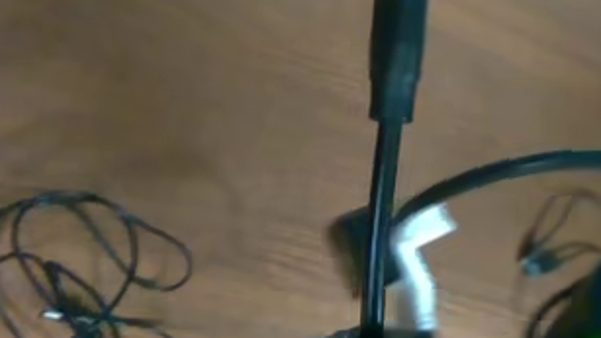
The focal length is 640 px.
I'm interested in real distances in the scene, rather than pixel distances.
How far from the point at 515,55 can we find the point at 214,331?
42.2 cm

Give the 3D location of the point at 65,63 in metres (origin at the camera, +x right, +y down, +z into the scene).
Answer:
(-0.169, -0.078, 0.488)

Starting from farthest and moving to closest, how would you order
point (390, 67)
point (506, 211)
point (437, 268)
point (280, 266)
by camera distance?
point (506, 211) > point (437, 268) > point (280, 266) > point (390, 67)

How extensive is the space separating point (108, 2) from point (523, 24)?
432 mm

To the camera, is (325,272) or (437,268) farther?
(437,268)

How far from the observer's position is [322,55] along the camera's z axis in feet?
1.88

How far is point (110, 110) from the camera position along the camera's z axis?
1.623 ft

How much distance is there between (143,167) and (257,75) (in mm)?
121

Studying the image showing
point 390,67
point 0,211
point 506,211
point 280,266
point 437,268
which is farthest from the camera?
point 506,211

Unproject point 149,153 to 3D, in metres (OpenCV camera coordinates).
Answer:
(-0.112, -0.012, 0.502)

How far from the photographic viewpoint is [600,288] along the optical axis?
0.25m

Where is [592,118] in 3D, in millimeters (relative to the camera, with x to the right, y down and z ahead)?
(340, -59, 701)

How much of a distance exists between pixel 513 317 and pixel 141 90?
0.41 meters

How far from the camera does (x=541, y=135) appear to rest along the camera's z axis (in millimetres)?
664

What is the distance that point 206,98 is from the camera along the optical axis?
52.5 centimetres

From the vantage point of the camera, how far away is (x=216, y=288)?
50.6 cm

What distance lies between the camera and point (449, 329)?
0.58 meters

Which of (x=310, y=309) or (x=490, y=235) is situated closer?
(x=310, y=309)

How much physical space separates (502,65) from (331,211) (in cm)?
26.0

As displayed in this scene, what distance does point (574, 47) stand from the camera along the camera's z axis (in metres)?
0.71

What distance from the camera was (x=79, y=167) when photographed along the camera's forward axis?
1.577 feet

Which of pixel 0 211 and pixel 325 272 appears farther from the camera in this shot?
pixel 325 272

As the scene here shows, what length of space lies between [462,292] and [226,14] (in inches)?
13.09
